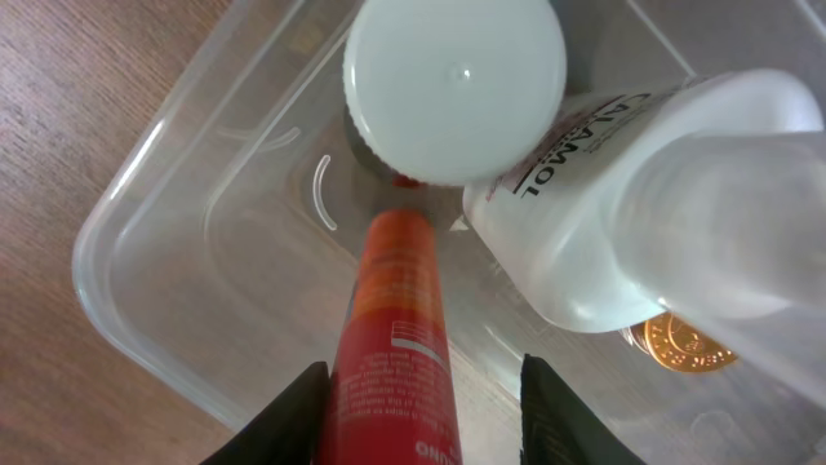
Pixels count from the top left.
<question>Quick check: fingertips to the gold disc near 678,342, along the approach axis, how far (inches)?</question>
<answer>1.4</answer>
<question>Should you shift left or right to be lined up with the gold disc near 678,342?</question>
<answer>right</answer>
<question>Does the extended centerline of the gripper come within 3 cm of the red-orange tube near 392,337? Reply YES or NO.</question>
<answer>YES</answer>
